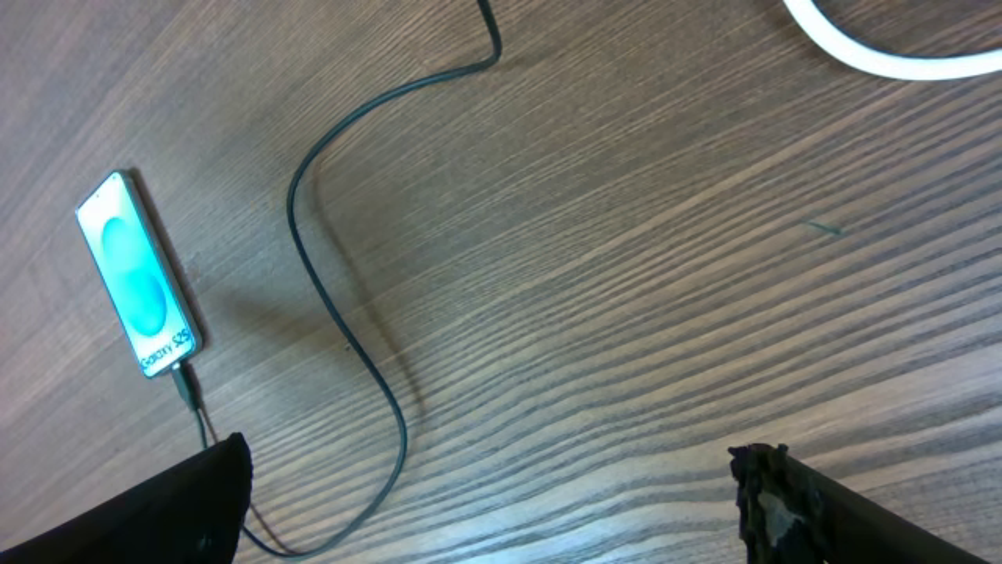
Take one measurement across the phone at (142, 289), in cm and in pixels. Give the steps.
Real span ≈ 14.5 cm
Opposite edges: (98, 187), (174, 362)
Span in the image = √((174 − 98)² + (362 − 187)²) = 191 px
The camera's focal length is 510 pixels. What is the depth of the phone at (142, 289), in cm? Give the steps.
Depth = focal length × real span ÷ span in the image = 510 × 14.5 ÷ 191 = 38.7 cm
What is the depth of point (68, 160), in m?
0.401
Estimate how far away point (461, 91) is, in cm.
27.0
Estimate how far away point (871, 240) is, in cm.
20.9
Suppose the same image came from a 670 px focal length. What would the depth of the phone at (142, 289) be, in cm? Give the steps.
Depth = focal length × real span ÷ span in the image = 670 × 14.5 ÷ 191 = 50.9 cm
